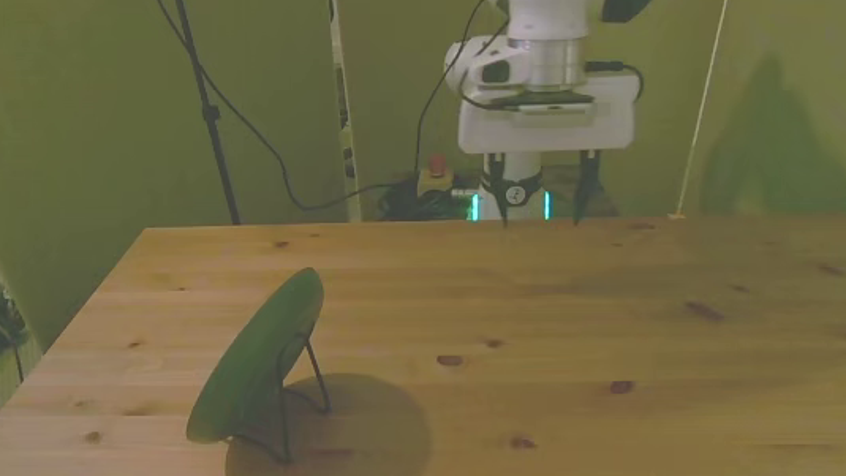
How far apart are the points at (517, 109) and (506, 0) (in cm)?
11.8
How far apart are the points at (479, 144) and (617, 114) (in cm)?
15.5
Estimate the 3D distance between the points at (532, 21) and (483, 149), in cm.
14.7
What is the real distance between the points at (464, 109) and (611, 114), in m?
0.16
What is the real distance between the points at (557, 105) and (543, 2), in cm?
11.4
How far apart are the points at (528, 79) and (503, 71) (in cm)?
2.8
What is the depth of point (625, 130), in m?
0.69
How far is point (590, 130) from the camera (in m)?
0.70
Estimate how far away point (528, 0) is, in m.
0.62
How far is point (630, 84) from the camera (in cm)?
68.4
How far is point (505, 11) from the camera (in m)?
0.69
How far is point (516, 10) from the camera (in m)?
0.64
